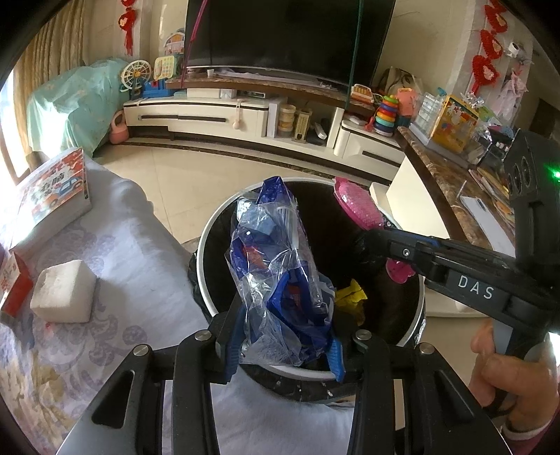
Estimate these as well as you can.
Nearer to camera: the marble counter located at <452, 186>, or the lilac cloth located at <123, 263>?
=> I'd say the lilac cloth.
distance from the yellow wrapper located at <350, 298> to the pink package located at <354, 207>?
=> Somewhere around 11 cm.
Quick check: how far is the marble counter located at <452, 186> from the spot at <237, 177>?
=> Close to 95 cm.
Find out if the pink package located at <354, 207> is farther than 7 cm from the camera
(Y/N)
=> Y
